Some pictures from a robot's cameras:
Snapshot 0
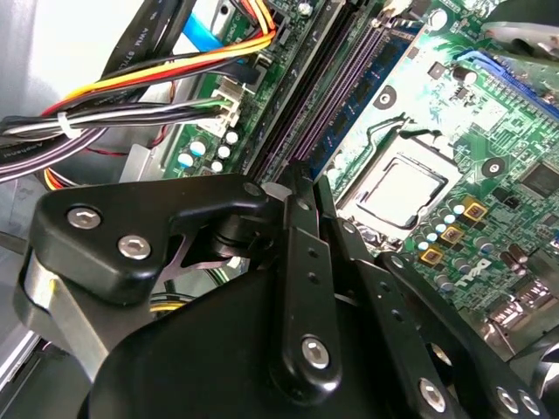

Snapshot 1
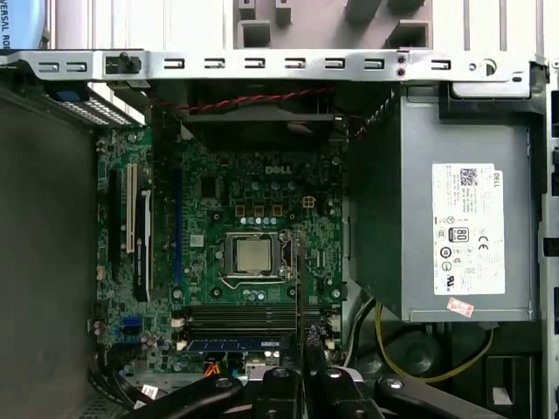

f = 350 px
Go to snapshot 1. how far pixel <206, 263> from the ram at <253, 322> 7.4 centimetres
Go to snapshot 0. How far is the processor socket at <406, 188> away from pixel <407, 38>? 7.8 centimetres
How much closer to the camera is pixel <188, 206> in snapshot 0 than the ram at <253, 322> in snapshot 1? 24.8 centimetres
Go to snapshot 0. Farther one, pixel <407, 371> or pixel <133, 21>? pixel <133, 21>
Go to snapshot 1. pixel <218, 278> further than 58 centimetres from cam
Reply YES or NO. NO
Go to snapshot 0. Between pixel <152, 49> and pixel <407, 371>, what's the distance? 11.8 centimetres
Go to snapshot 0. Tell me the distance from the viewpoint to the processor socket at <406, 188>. 18.8 centimetres
